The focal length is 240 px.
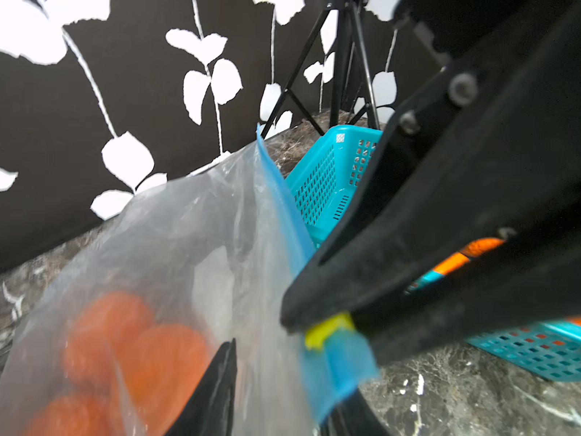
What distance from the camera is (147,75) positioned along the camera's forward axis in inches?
14.91

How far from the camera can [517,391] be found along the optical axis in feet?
0.847

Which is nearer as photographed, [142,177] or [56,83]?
[56,83]

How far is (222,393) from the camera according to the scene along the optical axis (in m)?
0.071

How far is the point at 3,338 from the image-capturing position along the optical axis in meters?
0.252

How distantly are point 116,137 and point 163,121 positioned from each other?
0.280 feet

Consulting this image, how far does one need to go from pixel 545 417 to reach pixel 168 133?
59.7 centimetres

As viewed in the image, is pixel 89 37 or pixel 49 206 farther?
pixel 49 206

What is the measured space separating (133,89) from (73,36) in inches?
3.51

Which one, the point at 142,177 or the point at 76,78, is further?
the point at 142,177

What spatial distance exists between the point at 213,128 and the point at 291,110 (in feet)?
0.837

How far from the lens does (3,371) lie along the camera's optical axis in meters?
0.224

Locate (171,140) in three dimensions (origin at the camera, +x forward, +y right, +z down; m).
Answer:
(0.456, -0.234, -0.142)

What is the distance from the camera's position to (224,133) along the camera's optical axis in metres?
0.548

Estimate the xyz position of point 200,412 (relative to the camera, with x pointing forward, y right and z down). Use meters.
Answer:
(0.061, -0.023, 0.046)

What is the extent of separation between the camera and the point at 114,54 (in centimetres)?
33.4

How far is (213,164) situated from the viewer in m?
0.560

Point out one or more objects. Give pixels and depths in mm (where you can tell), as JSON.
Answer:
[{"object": "yellow slider", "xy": [328, 331], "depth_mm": 55}, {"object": "clear zip-top bag", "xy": [193, 242]}]
